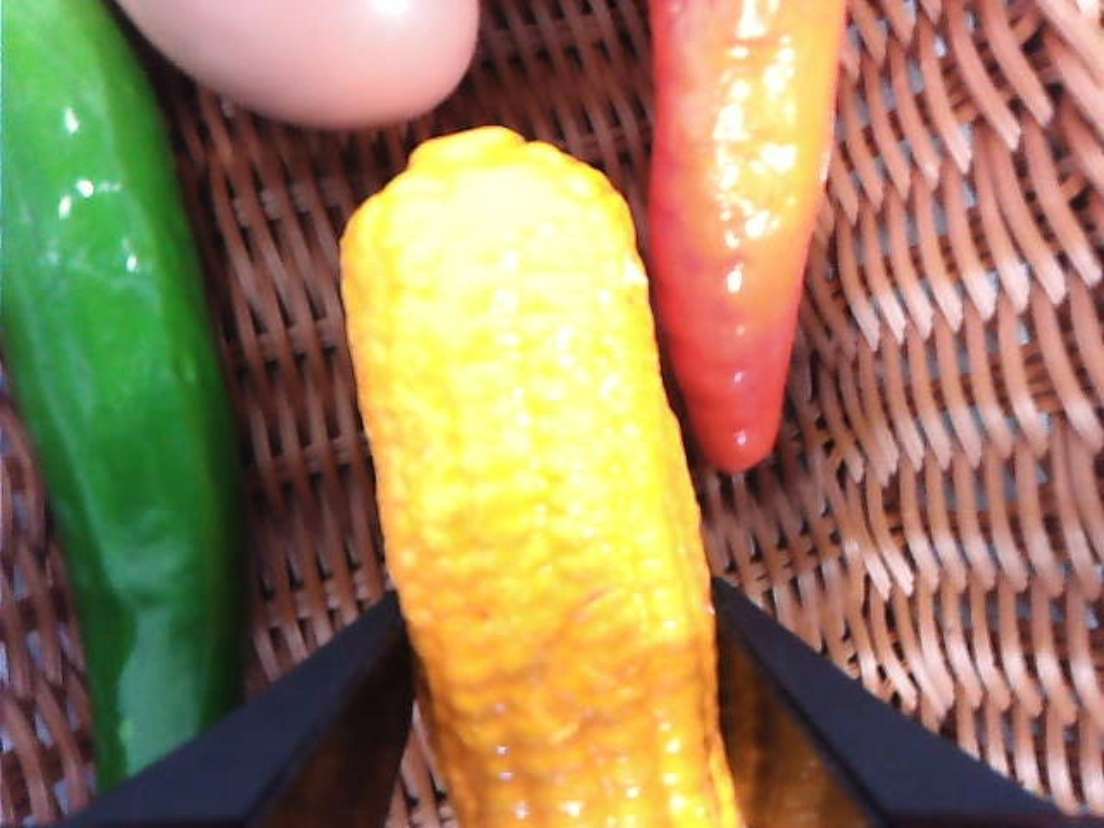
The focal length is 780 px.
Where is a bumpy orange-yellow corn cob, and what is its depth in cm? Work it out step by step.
Pixel: (539, 508)
Edges: (382, 517), (685, 462)
Apparent size = sqrt((685 - 382)**2 + (517 - 462)**2) = 308 px
Actual size ~ 4.2 cm
Distance = focal length * actual size / apparent size = 780 * 4.2 / 308 = 10.6 cm
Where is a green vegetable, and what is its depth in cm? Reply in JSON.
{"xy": [116, 378], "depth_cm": 11.9}
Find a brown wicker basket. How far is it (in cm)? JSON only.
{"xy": [918, 530], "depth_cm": 13.7}
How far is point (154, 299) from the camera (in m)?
0.121
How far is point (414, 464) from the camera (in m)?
0.099
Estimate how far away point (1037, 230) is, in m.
0.109
